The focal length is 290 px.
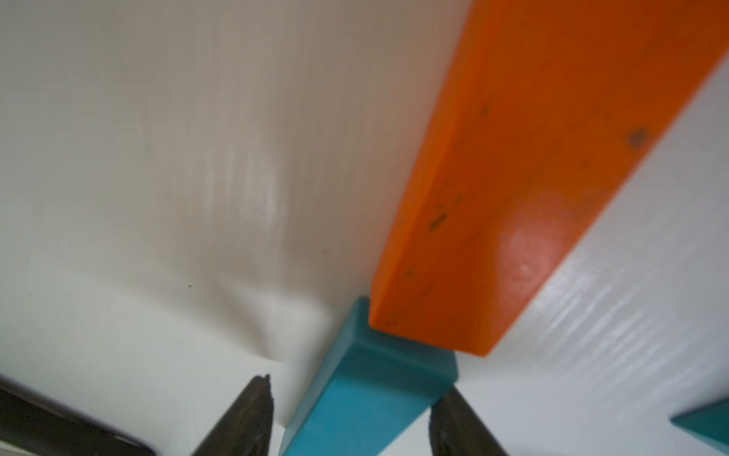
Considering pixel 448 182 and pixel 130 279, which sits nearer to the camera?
pixel 448 182

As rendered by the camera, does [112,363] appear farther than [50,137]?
Yes

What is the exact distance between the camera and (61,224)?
0.079 meters

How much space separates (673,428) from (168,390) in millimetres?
187

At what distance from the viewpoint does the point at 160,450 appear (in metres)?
0.161

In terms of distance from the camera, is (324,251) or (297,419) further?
(297,419)

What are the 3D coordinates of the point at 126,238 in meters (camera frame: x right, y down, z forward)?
(-0.068, 0.003, 0.080)

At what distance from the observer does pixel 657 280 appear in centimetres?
7.2

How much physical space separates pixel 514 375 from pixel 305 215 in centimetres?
8.1

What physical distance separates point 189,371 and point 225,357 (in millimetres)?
21

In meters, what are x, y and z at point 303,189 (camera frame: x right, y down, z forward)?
(-0.014, -0.008, 0.067)

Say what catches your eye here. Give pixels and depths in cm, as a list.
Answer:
- orange bar [522,168]: 4.7 cm
- teal bar [364,419]: 9.0 cm

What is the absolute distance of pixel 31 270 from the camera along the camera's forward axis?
90 mm

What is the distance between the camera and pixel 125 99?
0.059m

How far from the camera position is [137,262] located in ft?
0.277

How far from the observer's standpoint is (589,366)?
8.9cm

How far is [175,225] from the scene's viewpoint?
7.5 cm

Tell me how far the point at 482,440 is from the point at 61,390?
18.7cm
